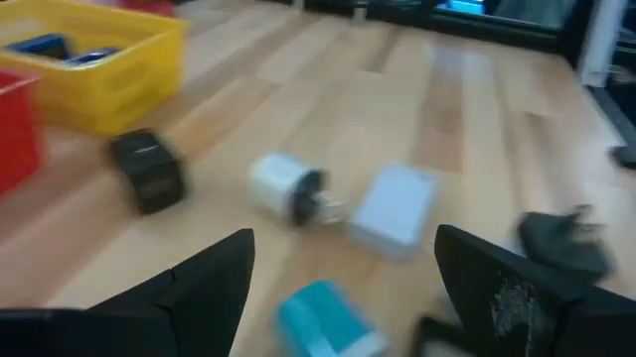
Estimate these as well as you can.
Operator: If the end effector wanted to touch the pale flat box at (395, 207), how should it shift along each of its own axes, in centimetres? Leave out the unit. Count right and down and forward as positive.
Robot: (3.5, 2.6, 8.1)
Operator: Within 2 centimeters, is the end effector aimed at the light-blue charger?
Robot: no
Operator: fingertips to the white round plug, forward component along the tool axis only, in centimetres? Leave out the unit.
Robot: 7.1
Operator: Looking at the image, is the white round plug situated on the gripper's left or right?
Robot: left
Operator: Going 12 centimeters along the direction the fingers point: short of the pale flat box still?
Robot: no
